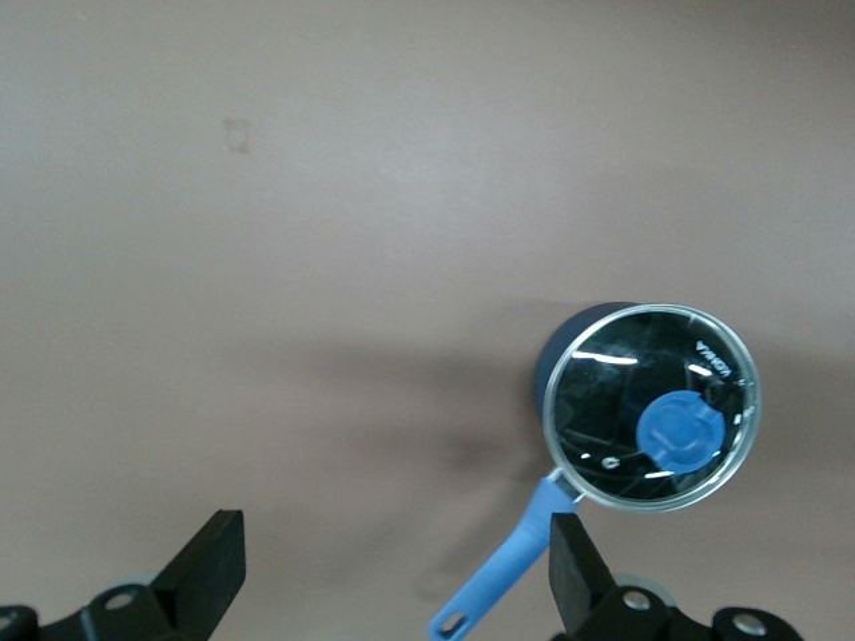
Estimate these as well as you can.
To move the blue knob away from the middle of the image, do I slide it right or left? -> right
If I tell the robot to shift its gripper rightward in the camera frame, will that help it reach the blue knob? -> yes
